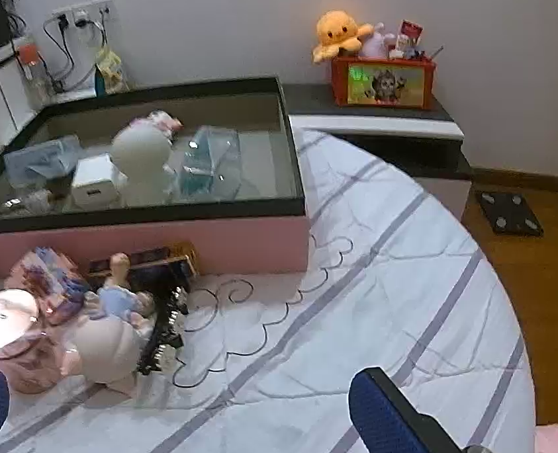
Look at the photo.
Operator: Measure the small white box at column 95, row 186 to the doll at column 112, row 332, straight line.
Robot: 17.6 cm
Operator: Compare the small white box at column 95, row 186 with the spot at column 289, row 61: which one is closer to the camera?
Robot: the small white box at column 95, row 186
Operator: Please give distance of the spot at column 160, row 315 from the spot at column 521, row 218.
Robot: 162.5 cm
